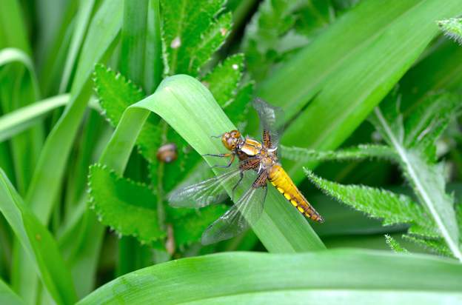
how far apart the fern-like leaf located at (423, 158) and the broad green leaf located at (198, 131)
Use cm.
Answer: 9.8 cm.
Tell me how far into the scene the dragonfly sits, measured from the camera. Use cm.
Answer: 28.5 cm.
